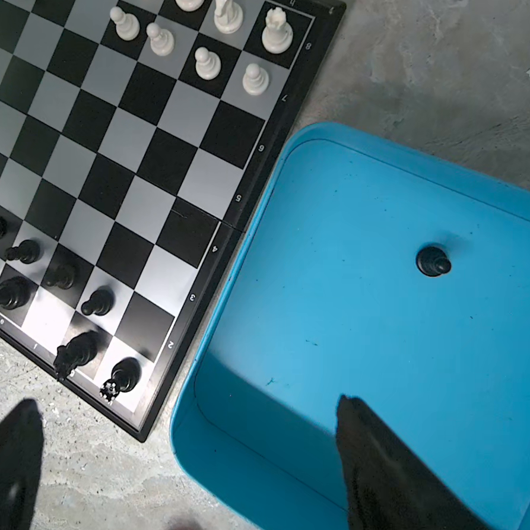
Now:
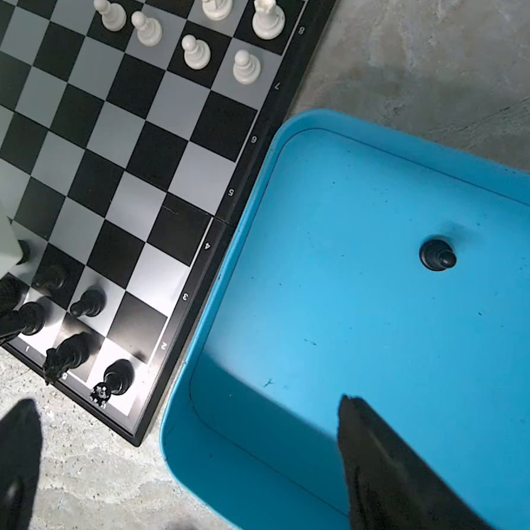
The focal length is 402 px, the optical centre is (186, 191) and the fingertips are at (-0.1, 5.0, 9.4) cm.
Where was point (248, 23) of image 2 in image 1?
[257, 37]
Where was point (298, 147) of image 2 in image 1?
[304, 156]
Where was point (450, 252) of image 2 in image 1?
[445, 258]
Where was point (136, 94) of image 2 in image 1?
[147, 101]
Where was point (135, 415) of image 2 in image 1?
[141, 412]
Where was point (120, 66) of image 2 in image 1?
[133, 74]
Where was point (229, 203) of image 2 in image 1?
[236, 208]
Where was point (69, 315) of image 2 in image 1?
[77, 314]
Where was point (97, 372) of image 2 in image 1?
[104, 369]
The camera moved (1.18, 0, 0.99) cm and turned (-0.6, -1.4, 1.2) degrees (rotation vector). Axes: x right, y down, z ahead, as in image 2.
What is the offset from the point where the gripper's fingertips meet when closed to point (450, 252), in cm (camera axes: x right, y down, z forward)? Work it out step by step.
Same point in image 1: (445, 258)
Lens distortion: small
Corrected for the turn = (445, 258) rotated by (0.6, 1.4, -1.2) degrees = (460, 249)
Parallax in x = 460 − 450 = 10 px
Pixels from centre = 460 − 186 = 274 px
Depth = (focal length × move right − pixels from centre × move ahead) / parallax = (402 × 1.18 − 274 × 0.99) / 10 = (474.36 − 271.26) / 10 = 203.1 / 10 = 20.3 cm
Right of the camera ≈ 13.3 cm
Down from the camera ≈ 2.9 cm
Offset = (right, down, depth) − fingertips = (13.3, 2.9, 20.3) − (-0.1, 5.0, 9.4) = (13.4, -2.1, 10.9) cm
If I closed now, would that point be between the fingertips? no
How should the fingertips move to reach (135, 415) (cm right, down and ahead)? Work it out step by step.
Same point in image 1: (141, 412)
Lens distortion: small
Corrected for the turn = (141, 412) rotated by (0.6, 1.4, -1.2) degrees = (156, 407)
Parallax in x = 156 − 135 = 21 px
Pixels from centre = 156 − 186 = -30 px
Depth = (focal length × move right − pixels from centre × move ahead) / parallax = (402 × 1.18 − (-30) × 0.99) / 21 = (474.36 − (-29.7)) / 21 = 504.06 / 21 = 24.0 cm
Right of the camera ≈ -3.1 cm
Down from the camera ≈ 12.6 cm
Offset = (right, down, depth) − fingertips = (-3.1, 12.6, 24.0) − (-0.1, 5.0, 9.4) = (-3.0, 7.6, 14.6) cm
If I closed now, would that point be between the fingertips? no
